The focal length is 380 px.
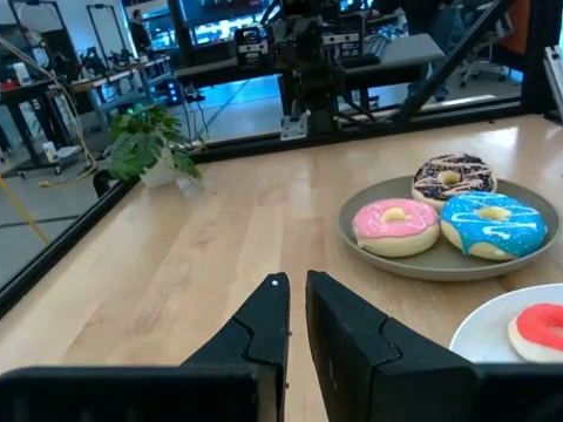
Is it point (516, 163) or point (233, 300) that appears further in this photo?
point (516, 163)

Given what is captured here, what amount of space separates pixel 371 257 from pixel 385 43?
1087mm

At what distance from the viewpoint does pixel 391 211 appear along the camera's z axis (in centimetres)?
40.9

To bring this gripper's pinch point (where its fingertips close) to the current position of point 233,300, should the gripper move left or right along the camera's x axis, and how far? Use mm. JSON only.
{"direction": "left", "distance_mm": 50}

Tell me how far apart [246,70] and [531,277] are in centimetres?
44.9

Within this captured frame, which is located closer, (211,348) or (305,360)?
(211,348)

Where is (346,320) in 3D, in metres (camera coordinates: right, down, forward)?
(0.012, 0.021, 0.074)

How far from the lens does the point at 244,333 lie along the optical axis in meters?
0.07

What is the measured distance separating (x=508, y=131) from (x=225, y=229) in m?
0.49

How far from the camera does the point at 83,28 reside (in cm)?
374.6

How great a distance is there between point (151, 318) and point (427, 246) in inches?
10.93

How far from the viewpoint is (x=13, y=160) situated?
3837mm

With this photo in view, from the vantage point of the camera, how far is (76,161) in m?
3.95

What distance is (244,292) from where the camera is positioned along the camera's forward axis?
1.237 feet

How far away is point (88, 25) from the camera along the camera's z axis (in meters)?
3.76

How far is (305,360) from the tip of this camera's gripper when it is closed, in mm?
204

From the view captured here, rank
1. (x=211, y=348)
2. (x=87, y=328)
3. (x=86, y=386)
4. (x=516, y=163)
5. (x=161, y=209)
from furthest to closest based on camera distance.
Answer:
(x=161, y=209) > (x=516, y=163) > (x=87, y=328) > (x=211, y=348) > (x=86, y=386)

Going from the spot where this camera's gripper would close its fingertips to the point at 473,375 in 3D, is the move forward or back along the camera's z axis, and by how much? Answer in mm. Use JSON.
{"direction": "back", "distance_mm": 74}

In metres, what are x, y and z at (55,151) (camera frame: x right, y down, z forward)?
(-2.369, -0.621, 3.819)

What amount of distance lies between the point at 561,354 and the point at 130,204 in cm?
60.1

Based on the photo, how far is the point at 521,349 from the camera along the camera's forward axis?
24.6cm

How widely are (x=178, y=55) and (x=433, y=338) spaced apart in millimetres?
1219

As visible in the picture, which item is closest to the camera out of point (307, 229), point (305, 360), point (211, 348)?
point (211, 348)

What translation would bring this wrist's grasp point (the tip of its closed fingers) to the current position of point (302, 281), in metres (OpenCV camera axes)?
(0.017, 0.050, 0.268)

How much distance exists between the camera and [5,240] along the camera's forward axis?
259.6cm

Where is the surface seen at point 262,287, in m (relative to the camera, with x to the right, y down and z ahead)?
(-0.005, 0.019, 0.092)

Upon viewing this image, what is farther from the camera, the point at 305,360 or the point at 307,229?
the point at 307,229
